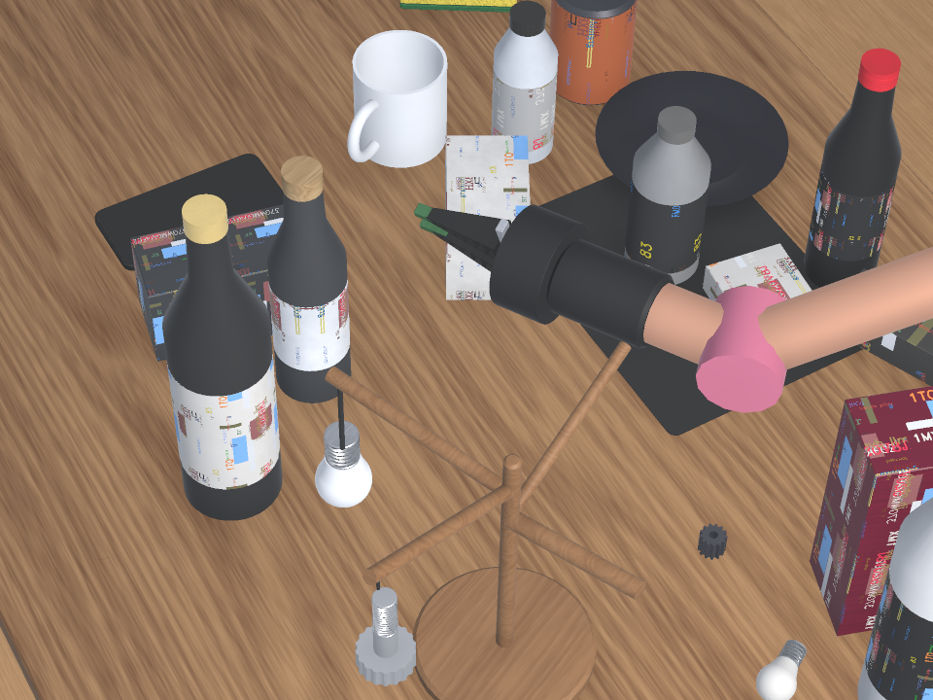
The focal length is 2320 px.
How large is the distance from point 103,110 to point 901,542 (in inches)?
34.15

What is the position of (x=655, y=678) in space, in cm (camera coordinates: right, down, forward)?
(13.6, 23.7, 167.2)

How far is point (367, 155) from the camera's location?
1.97m

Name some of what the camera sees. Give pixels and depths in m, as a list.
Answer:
- bulb (781, 673): 1.643 m
- plate (722, 129): 2.029 m

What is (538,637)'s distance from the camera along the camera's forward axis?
1677 millimetres

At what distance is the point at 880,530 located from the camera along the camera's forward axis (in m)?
1.60

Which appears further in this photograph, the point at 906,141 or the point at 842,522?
the point at 906,141

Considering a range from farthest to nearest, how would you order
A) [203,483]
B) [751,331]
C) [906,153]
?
[906,153] > [203,483] > [751,331]

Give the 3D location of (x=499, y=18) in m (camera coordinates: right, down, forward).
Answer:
(0.030, -0.303, 2.126)

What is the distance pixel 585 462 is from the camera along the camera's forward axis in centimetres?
179.7

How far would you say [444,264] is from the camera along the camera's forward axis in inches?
75.93

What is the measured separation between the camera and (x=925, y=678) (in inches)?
62.07

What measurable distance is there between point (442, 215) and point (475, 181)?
0.616 ft

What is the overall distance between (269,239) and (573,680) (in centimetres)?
43.8

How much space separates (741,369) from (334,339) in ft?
1.12

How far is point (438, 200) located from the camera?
1.98 metres

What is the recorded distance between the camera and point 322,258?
5.637 ft

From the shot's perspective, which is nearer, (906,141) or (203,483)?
(203,483)
